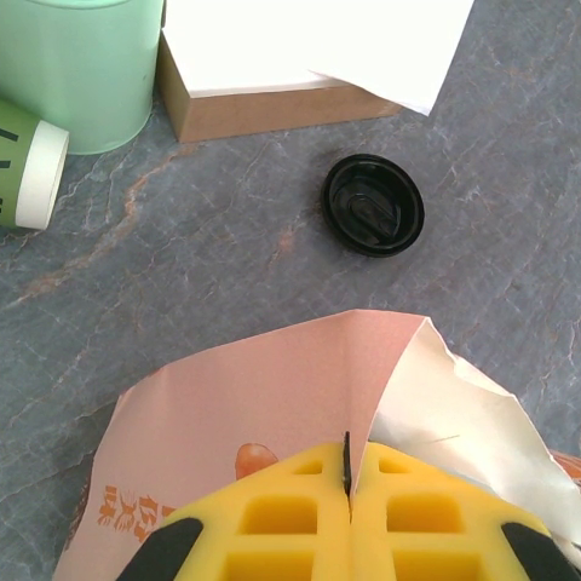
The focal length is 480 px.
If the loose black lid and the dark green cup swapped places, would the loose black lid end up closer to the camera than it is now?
yes
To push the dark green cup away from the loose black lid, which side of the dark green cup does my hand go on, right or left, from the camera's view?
right
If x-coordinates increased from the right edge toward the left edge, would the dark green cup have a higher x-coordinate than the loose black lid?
yes
